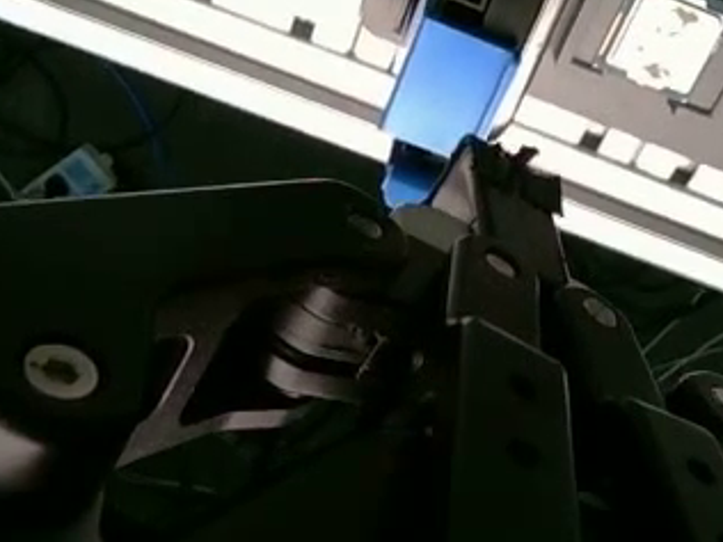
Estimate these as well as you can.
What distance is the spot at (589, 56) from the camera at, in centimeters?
Roughly 31.8 centimeters
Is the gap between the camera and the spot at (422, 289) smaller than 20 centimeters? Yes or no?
Yes
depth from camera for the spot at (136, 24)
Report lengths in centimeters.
Roughly 35.3 centimeters
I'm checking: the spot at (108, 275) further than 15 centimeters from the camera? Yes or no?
No
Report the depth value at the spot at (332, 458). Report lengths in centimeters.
Roughly 8.4 centimeters
